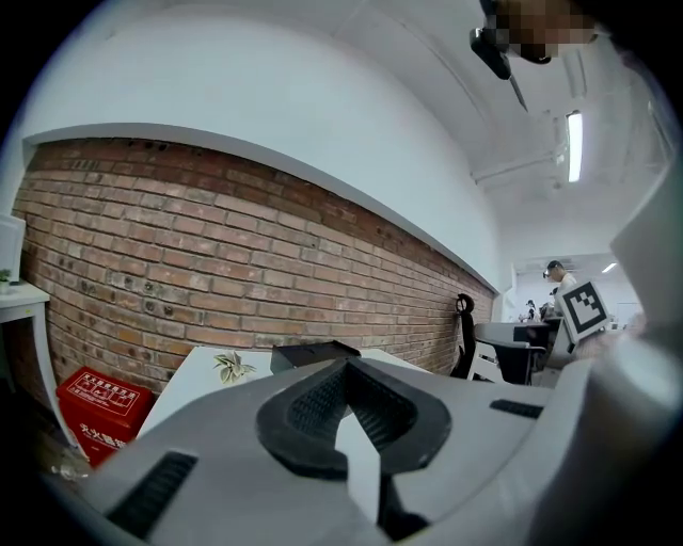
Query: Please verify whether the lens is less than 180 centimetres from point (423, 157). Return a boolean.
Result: True
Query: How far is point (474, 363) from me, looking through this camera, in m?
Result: 0.789 metres
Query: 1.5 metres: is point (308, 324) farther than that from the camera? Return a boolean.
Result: False
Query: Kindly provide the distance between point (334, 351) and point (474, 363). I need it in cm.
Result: 97.8 centimetres
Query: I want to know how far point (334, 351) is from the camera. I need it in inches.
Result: 19.7 inches
